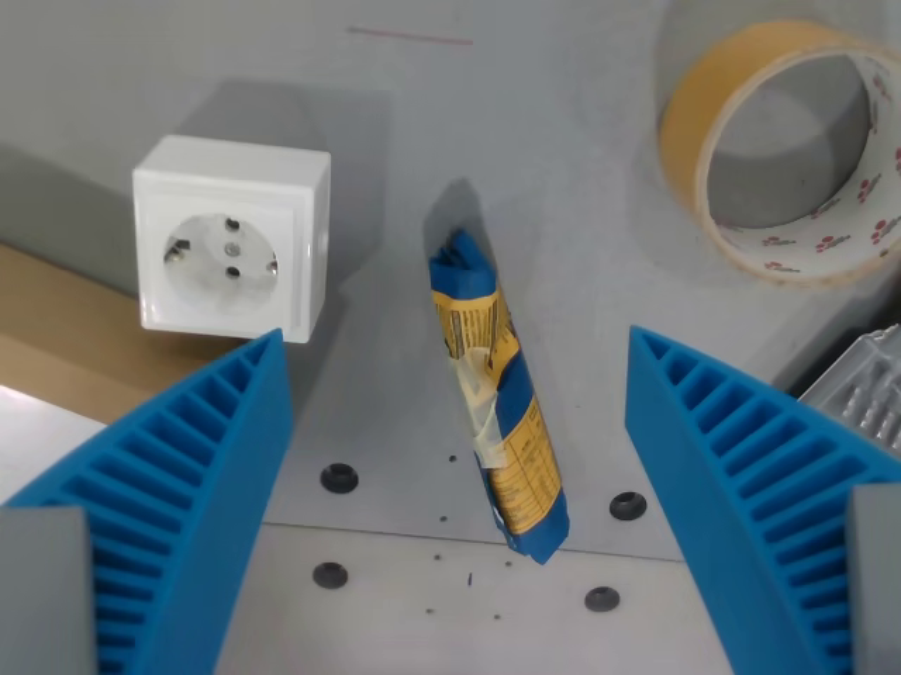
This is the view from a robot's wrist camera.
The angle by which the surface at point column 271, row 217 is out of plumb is 88 deg.
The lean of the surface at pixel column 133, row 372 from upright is 3 deg.
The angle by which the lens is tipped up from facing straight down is 27 deg.
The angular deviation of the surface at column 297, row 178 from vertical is 2 deg.
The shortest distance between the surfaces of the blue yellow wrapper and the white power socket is 4 cm.
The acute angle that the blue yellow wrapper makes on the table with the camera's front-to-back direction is 14 deg.
